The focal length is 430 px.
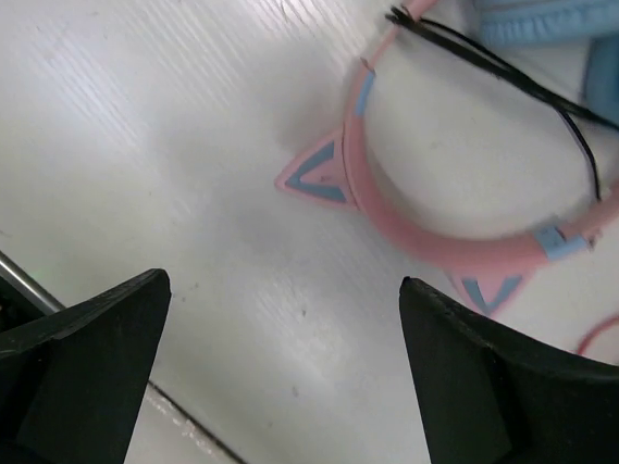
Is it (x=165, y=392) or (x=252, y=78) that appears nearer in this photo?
(x=252, y=78)

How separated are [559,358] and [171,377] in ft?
1.009

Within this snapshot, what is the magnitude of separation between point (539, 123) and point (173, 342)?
0.939ft

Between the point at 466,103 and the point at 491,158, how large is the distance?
0.124 feet

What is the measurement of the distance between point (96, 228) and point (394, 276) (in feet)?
0.667

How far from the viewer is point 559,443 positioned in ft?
0.199

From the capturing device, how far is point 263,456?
359mm

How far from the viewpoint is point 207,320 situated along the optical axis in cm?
30.7

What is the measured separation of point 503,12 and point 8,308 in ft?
1.134

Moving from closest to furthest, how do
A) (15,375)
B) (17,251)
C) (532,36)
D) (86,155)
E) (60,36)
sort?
(15,375)
(532,36)
(60,36)
(86,155)
(17,251)

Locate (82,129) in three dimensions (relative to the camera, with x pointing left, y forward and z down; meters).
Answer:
(0.138, 0.256, -0.062)

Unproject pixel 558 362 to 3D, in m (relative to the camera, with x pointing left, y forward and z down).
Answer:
(-0.043, 0.073, 0.022)

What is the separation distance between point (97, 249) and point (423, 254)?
21.6 centimetres

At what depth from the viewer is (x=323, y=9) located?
0.232 metres

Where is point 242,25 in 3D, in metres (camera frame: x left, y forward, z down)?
(0.037, 0.234, -0.114)

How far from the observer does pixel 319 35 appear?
0.237 metres

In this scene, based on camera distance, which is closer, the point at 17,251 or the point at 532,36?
the point at 532,36

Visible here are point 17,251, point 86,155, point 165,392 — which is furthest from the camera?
point 165,392

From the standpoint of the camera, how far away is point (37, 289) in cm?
29.7

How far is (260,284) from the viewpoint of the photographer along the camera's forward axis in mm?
296

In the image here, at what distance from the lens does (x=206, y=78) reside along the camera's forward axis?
0.803 ft

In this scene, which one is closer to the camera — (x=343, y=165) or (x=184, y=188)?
(x=343, y=165)

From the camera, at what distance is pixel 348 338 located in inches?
12.34
